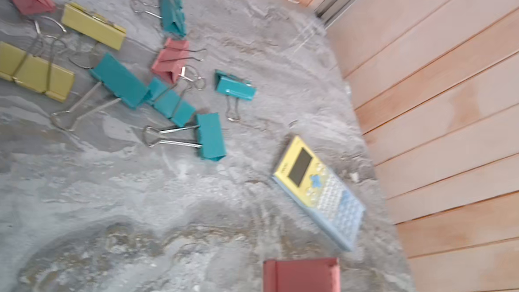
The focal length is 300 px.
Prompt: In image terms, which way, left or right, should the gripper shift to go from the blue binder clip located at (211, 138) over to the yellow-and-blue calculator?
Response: right

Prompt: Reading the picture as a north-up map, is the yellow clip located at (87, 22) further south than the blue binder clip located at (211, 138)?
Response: no

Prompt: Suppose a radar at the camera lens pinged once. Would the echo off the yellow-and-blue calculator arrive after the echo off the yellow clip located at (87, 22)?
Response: yes

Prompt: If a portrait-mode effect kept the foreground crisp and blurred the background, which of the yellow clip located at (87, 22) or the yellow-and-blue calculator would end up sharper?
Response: the yellow clip

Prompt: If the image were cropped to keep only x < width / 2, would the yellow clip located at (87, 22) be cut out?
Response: no

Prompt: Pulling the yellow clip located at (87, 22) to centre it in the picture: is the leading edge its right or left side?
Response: right

